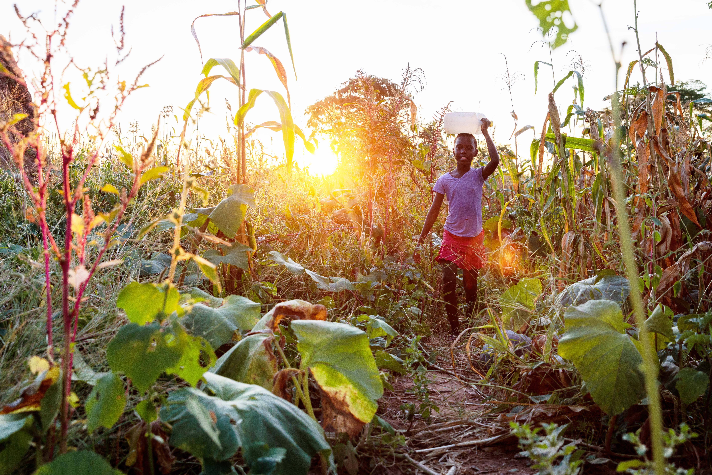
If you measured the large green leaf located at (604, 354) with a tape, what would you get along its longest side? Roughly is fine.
1 foot
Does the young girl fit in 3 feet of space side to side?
Yep
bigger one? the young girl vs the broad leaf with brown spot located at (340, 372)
The young girl
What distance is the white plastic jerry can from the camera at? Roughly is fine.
11 feet
